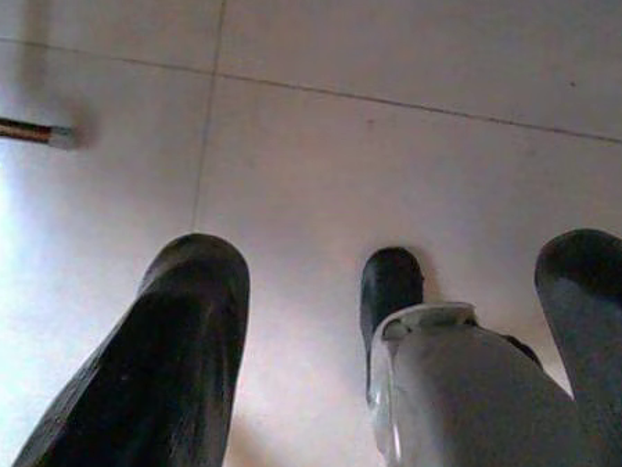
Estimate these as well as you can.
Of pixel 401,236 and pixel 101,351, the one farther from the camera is pixel 401,236.
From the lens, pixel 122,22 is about 599 millimeters away.
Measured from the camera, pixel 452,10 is 559 millimeters away.
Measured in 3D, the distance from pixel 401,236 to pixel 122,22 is 366 millimeters.
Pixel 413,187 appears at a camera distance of 588 millimeters.
